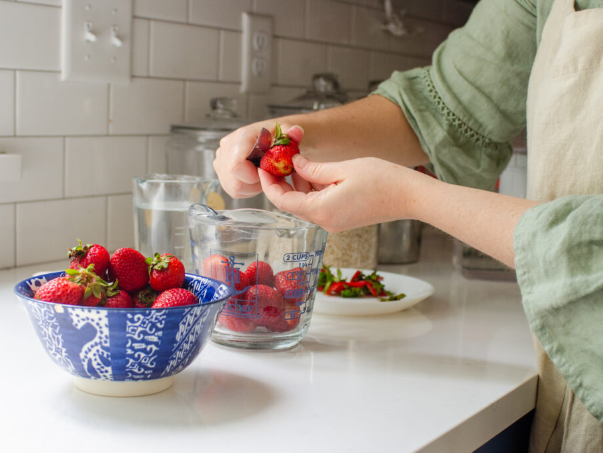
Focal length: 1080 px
Give me the direct distance from the white plate at (374,303) to the glass measuring cup at (252,276). Measure in cm. Round it. Answer in a sentence. Answer: The vector from the white plate at (374,303) to the glass measuring cup at (252,276) has a length of 16 cm.
How wide is the glass measuring cup at (252,276) from the gripper's point of view? Measure in cm. Round it. Answer in a sentence. Answer: Side to side, the width of the glass measuring cup at (252,276) is about 12 cm.
The glass measuring cup at (252,276) — depth? Measure in cm. Round it. Answer in a sentence. Answer: The glass measuring cup at (252,276) is at a depth of 88 cm.
